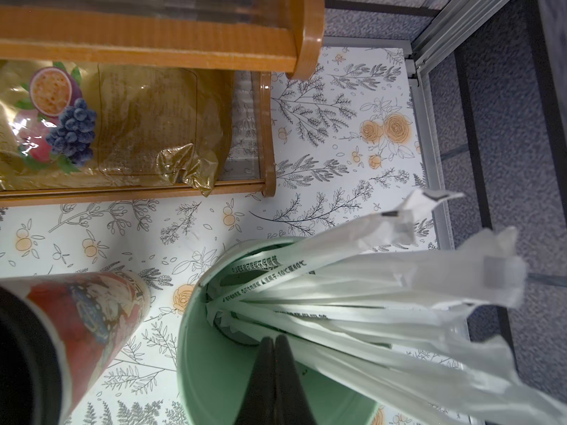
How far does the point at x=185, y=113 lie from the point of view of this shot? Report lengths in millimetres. In this image, the depth of the point at x=185, y=113 is roughly 200 mm.
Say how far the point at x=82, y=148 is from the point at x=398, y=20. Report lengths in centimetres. Straight-line distance, the point at x=82, y=148 to the point at x=398, y=20: 41.6 cm.
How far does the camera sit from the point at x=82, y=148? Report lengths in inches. From the lens, the point at x=82, y=148 is about 7.5 in away.
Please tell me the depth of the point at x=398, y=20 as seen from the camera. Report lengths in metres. In this image, the depth of the point at x=398, y=20 is roughly 0.345 m.
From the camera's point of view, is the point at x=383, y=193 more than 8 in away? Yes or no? yes
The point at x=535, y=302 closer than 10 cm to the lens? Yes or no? no
